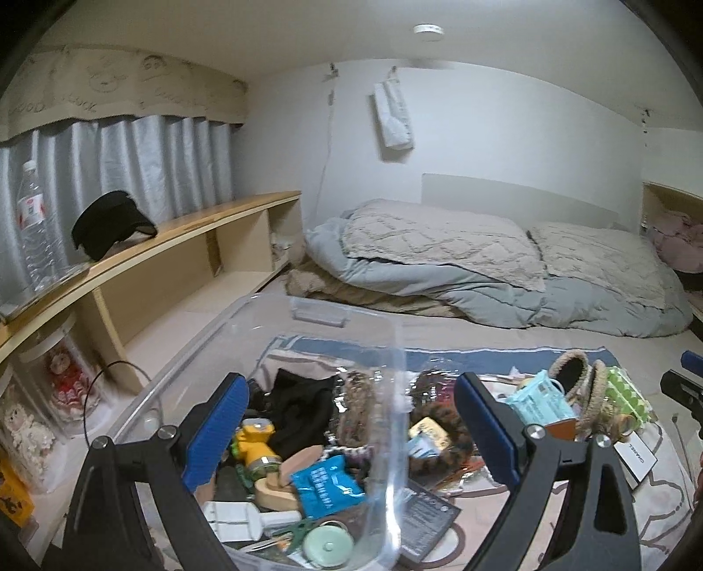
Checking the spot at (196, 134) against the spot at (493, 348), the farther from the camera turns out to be the spot at (196, 134).
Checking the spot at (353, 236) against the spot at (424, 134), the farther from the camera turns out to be the spot at (424, 134).
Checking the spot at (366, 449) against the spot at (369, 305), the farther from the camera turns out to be the spot at (369, 305).
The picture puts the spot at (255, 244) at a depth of 0.98 meters.
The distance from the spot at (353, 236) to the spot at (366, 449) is 0.68 meters.
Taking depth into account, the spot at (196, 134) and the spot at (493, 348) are 1.29 meters apart.
